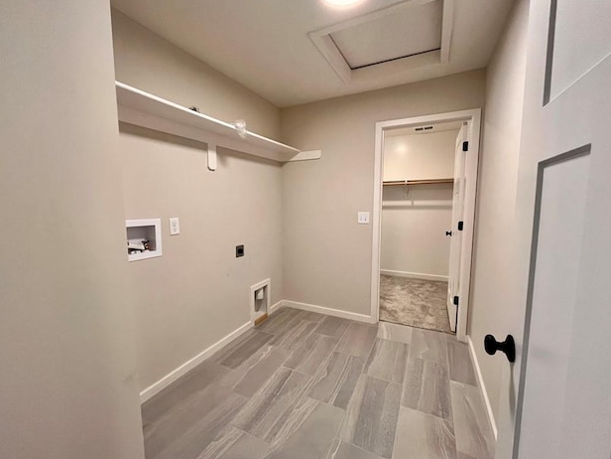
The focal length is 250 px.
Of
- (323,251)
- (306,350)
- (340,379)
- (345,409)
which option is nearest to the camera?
(345,409)

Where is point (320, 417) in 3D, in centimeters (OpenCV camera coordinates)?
(9, 114, 151)

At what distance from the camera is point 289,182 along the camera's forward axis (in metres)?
3.00

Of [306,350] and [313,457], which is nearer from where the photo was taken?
[313,457]

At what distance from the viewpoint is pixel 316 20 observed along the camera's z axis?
5.05 ft

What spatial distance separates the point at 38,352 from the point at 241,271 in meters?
1.83

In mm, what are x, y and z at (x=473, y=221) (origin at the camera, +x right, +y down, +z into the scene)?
(1470, -73, 2186)

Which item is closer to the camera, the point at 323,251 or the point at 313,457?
the point at 313,457

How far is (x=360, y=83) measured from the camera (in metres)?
2.34

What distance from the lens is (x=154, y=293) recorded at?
1.67 meters

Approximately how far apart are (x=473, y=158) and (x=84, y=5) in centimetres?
253

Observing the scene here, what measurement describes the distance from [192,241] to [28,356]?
136 centimetres

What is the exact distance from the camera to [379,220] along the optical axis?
2606 mm

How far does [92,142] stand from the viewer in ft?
2.46

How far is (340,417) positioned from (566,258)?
5.05ft

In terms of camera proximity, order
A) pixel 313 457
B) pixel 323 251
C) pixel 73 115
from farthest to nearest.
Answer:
pixel 323 251
pixel 313 457
pixel 73 115

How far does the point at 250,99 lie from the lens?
8.09 feet

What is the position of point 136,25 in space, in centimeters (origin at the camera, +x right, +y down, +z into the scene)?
(-104, -125, 152)

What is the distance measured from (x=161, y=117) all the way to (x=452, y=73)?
237 centimetres

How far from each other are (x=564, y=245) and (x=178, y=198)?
1.96 m

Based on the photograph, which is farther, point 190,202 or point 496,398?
point 190,202

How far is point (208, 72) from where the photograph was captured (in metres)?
2.01

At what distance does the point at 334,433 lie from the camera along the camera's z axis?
1.40 meters
